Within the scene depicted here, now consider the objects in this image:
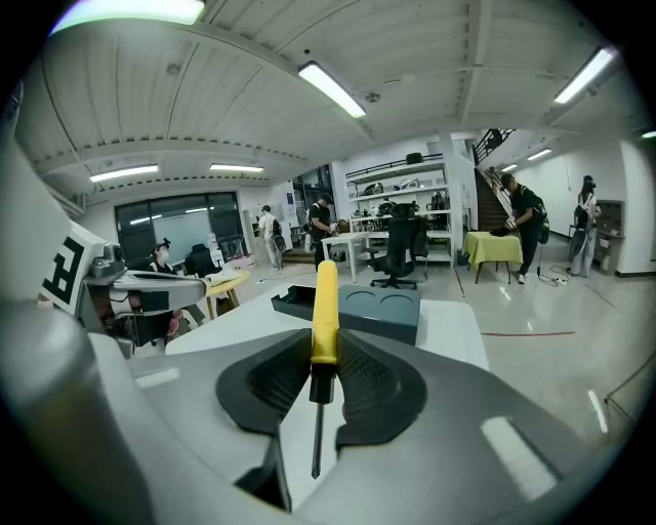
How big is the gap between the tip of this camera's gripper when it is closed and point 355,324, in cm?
27.1

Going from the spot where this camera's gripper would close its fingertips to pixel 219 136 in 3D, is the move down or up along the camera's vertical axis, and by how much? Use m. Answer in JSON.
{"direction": "up", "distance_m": 2.138}

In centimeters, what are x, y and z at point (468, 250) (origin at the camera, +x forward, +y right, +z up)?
(186.5, 217.2, 9.5)

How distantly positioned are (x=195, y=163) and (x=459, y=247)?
5747 millimetres

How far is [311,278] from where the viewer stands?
121.70 inches

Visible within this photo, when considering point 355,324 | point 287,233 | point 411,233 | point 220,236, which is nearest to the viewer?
point 355,324

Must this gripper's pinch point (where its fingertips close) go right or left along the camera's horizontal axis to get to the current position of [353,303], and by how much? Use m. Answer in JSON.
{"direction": "right", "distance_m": 0.077}

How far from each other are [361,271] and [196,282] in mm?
2991

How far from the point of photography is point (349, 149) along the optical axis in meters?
3.28

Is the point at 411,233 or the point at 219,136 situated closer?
the point at 411,233

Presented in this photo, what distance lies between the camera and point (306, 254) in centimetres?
438.5

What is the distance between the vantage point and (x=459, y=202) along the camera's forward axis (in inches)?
88.09

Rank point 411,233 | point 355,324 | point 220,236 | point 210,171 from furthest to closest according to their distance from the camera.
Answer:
1. point 220,236
2. point 210,171
3. point 411,233
4. point 355,324

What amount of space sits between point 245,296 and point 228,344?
259.1 cm

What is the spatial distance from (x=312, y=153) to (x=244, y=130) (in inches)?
76.06

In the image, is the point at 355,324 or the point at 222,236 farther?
the point at 222,236

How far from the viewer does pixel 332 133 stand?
8.994ft

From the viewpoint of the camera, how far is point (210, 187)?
11.865ft

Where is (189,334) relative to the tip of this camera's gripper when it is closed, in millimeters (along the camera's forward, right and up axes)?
(316, -496, -233)

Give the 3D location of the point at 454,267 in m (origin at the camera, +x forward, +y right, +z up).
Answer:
(2.337, 2.328, -0.184)

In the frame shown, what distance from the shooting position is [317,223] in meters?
2.73

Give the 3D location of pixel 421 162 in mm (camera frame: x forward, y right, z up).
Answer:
(2217, 1677, 1658)

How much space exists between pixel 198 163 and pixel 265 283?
123.45 inches

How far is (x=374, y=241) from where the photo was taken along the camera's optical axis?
12.308 ft

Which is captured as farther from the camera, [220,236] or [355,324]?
[220,236]

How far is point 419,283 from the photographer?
210.3cm

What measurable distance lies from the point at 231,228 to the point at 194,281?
17.618 feet
